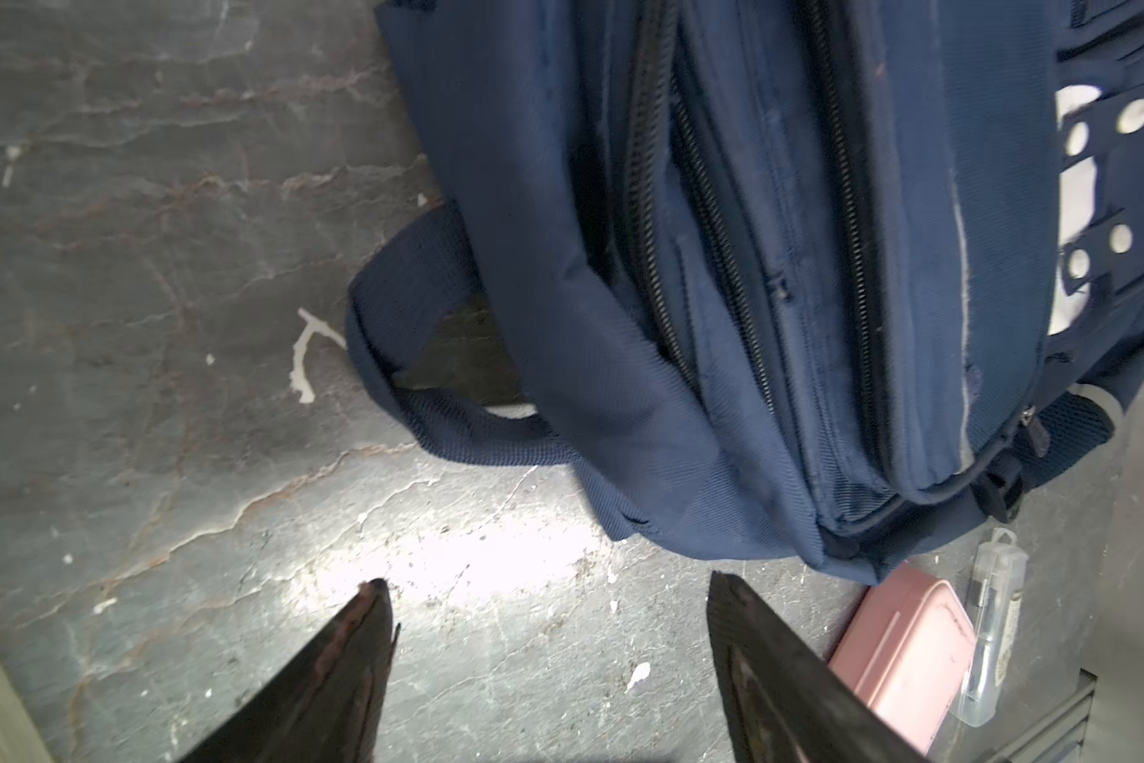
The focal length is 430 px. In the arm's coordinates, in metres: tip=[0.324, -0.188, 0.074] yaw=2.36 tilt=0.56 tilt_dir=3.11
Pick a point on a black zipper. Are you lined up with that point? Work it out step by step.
Black zipper: at (639, 229)
Going straight down, the gripper lands at: (477, 503)
Error right in the image: about 0.028 m
Error up in the image: about 0.080 m
Image right, in the arm's axes = (cos(yaw), sin(yaw)) = (cos(2.36), sin(2.36)) = (-0.710, 0.704)
Image up, in the arm's axes = (-sin(yaw), cos(yaw)) = (-0.704, -0.710)
Move = error right * image right + error up * image up = 0.028 * (-0.710, 0.704) + 0.080 * (-0.704, -0.710) = (-0.076, -0.037) m
New position = tip + move = (0.324, -0.188) + (-0.076, -0.037) = (0.248, -0.225) m
Distance to move = sqrt((-0.076)^2 + (-0.037)^2) = 0.085 m
Lined up (within 0.02 m)? 0.085 >= 0.02, so no
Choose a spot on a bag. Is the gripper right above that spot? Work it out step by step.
Bag: at (749, 221)
Going straight down, the gripper lands at: (477, 503)
Error right in the image: about 0.058 m
Error up in the image: about 0.083 m
Image right, in the arm's axes = (cos(yaw), sin(yaw)) = (cos(2.36), sin(2.36)) = (-0.710, 0.704)
Image up, in the arm's axes = (-sin(yaw), cos(yaw)) = (-0.704, -0.710)
Move = error right * image right + error up * image up = 0.058 * (-0.710, 0.704) + 0.083 * (-0.704, -0.710) = (-0.100, -0.018) m
New position = tip + move = (0.324, -0.188) + (-0.100, -0.018) = (0.224, -0.206) m
Distance to move = sqrt((-0.100)^2 + (-0.018)^2) = 0.102 m
Lined up (within 0.02 m)? 0.102 >= 0.02, so no
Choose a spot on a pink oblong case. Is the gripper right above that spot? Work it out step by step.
Pink oblong case: at (902, 658)
Going straight down, the gripper lands at: (477, 503)
Error right in the image: about 0.231 m
Error up in the image: about -0.116 m
Image right, in the arm's axes = (cos(yaw), sin(yaw)) = (cos(2.36), sin(2.36)) = (-0.710, 0.704)
Image up, in the arm's axes = (-sin(yaw), cos(yaw)) = (-0.704, -0.710)
Move = error right * image right + error up * image up = 0.231 * (-0.710, 0.704) + (-0.116) * (-0.704, -0.710) = (-0.082, 0.245) m
New position = tip + move = (0.324, -0.188) + (-0.082, 0.245) = (0.242, 0.057) m
Distance to move = sqrt((-0.082)^2 + 0.245^2) = 0.258 m
Lined up (within 0.02 m)? 0.258 >= 0.02, so no
